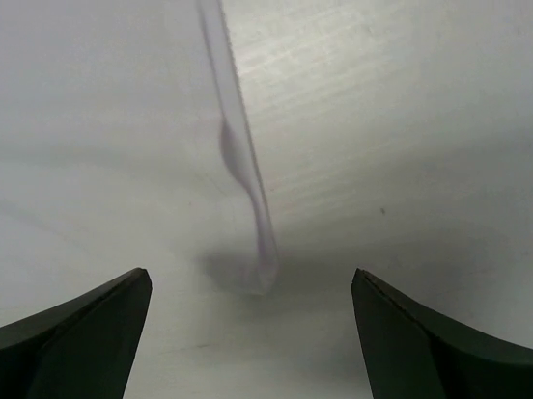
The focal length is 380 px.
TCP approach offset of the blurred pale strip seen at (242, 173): 2.1 inches
